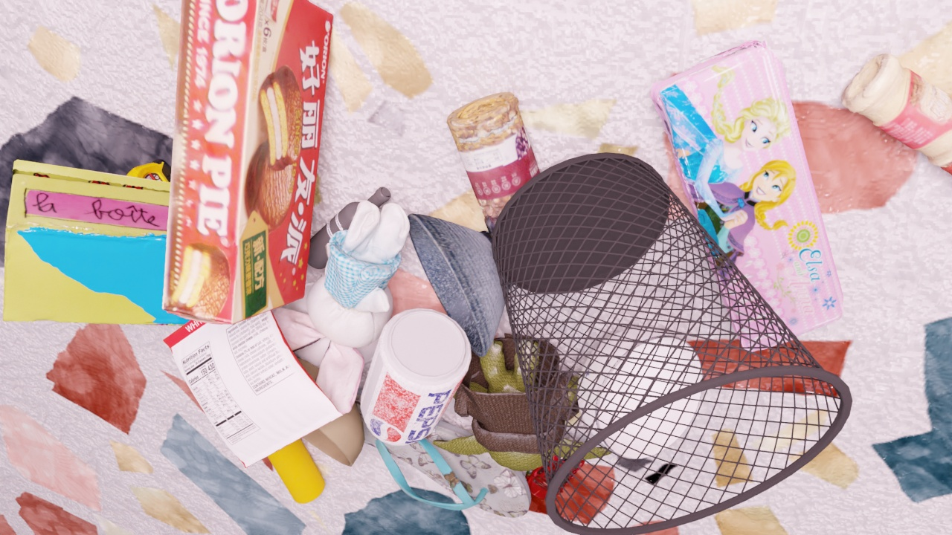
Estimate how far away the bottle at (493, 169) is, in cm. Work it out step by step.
Opposite edges: (451, 113), (494, 225)
Actual size ≈ 9.5 cm
Apparent size = √((494 − 451)² + (225 − 113)²) = 120 px
Focal length ≈ 680 px
Distance from the camera = focal length × actual size / apparent size = 680 × 9.5 / 120 = 53.8 cm
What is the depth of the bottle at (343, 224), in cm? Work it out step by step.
Opposite edges: (383, 187), (308, 264)
Actual size ≈ 9.9 cm
Apparent size = √((383 − 308)² + (264 − 187)²) = 107 px
Distance from the camera = focal length × actual size / apparent size = 680 × 9.9 / 107 = 62.9 cm
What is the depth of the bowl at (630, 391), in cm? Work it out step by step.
Opposite edges: (577, 396), (704, 396)
Actual size ≈ 11.2 cm
Apparent size = 704 − 577 = 127 px
Distance from the camera = focal length × actual size / apparent size = 680 × 11.2 / 127 = 60.0 cm
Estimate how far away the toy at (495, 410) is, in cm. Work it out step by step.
Opposite edges: (507, 336), (507, 468)
Actual size ≈ 12.7 cm
Apparent size = 468 − 336 = 132 px
Distance from the camera = focal length × actual size / apparent size = 680 × 12.7 / 132 = 65.4 cm
